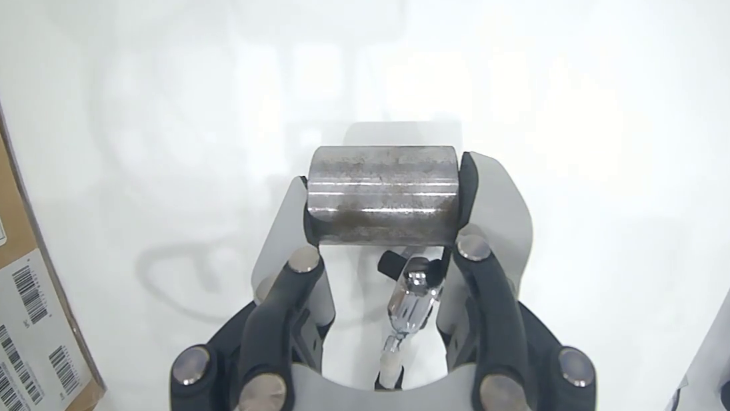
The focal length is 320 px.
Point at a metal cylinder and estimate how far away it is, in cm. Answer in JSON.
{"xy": [389, 197], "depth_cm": 11.2}
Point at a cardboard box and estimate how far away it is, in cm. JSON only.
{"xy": [51, 351], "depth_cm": 16.8}
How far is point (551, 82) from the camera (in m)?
0.134
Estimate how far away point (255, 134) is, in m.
0.142
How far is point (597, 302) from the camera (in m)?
0.176
